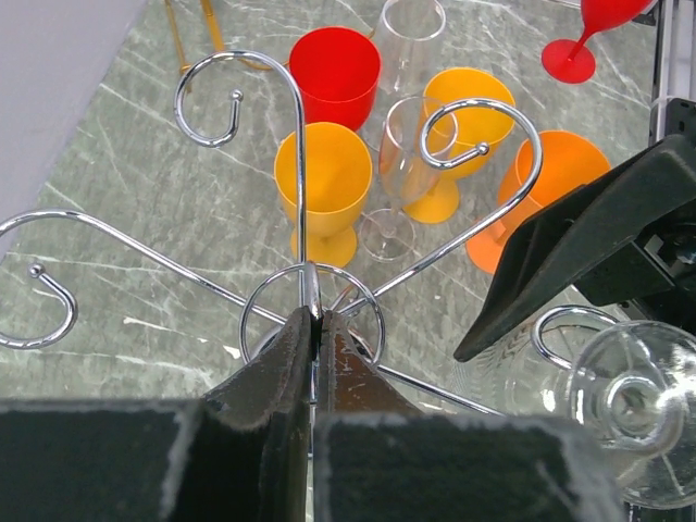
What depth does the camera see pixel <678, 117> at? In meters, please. 0.614 meters
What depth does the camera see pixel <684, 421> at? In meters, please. 0.144 meters
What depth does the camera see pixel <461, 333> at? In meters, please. 0.515 meters
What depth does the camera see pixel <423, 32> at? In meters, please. 0.449 meters
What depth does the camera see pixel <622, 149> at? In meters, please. 0.605 meters
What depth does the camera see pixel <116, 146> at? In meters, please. 0.569 meters
